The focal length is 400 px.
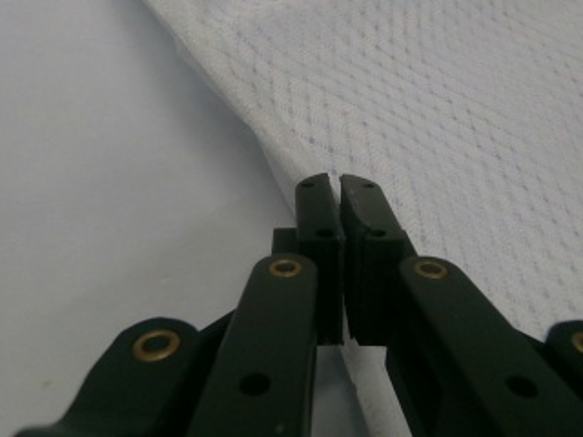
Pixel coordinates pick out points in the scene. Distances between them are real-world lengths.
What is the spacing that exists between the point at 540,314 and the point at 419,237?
0.142ft

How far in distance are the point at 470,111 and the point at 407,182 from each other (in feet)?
0.17

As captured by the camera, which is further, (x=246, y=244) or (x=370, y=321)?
(x=246, y=244)

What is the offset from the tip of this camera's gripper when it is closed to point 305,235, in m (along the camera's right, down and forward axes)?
(-0.006, 0.008, -0.024)

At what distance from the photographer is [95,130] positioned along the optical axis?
0.15 meters

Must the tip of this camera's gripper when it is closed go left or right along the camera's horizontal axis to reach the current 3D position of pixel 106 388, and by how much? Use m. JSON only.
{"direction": "left", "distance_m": 0.034}

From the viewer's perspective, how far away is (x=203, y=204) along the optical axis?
0.15 m

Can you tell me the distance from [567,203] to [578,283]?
1.32 inches

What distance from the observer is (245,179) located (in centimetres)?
14.7

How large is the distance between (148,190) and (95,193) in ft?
0.06

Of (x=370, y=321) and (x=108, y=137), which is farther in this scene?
(x=108, y=137)

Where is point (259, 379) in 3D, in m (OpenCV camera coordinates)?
(-0.004, 0.022, 0.053)

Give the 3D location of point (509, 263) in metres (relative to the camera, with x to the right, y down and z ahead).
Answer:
(0.072, 0.015, 0.128)

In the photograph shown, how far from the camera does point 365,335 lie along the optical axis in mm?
87

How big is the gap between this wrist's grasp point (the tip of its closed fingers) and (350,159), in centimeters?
4.1

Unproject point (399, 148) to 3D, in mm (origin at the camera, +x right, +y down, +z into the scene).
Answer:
(41, -27, 148)

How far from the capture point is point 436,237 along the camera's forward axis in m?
0.13

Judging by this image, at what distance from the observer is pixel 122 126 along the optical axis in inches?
6.15

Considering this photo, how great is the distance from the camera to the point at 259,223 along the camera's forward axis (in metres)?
0.14

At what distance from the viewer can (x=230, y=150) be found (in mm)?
153

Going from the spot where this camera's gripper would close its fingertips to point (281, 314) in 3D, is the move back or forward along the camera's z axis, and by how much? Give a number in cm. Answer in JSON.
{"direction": "back", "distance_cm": 4.4}

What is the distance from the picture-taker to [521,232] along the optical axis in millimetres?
134

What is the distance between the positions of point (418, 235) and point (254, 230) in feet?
0.18

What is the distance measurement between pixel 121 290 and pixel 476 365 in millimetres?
113

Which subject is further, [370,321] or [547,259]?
[547,259]
